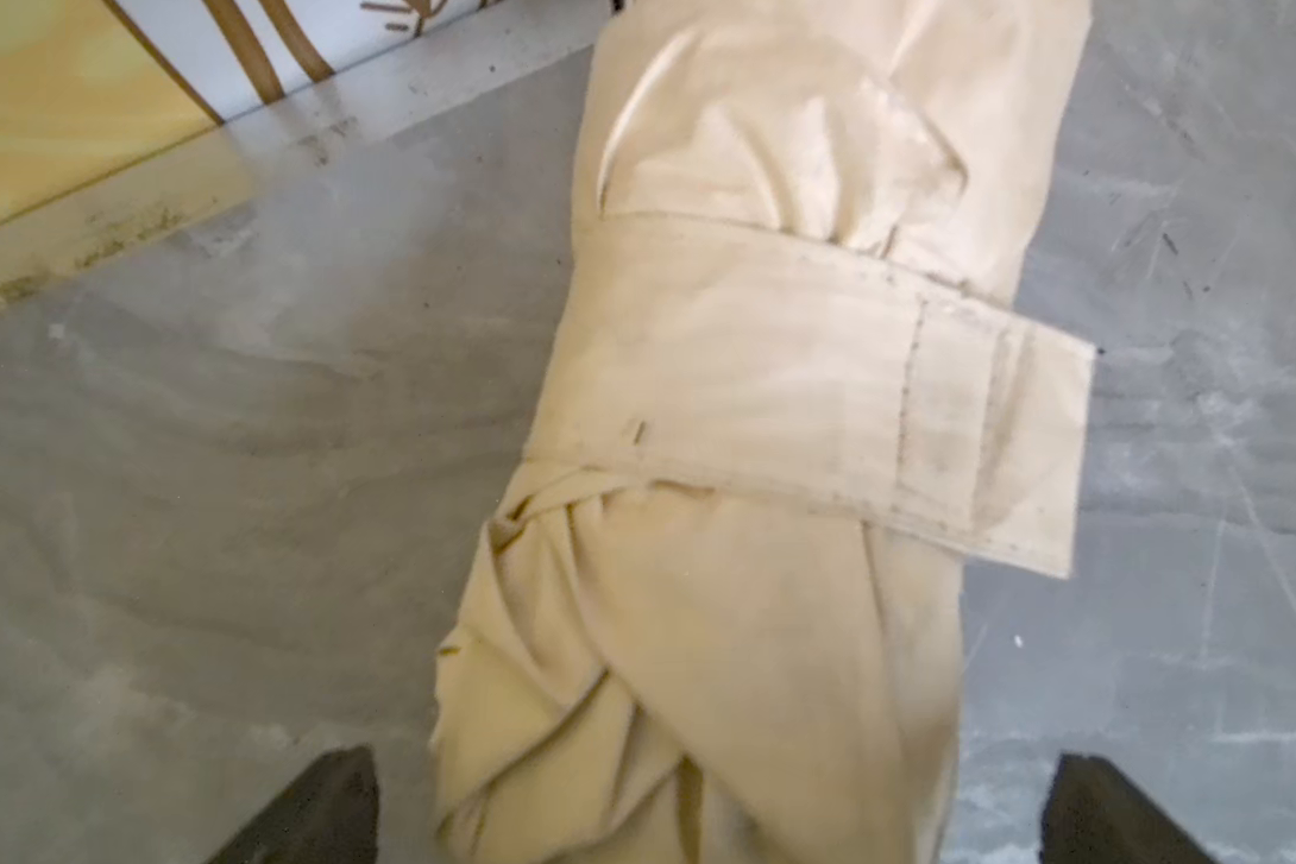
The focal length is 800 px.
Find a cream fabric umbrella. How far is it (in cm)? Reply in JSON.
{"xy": [807, 422], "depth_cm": 9.2}
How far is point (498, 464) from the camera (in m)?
0.141
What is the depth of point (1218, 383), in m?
0.160
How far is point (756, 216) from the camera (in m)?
0.098
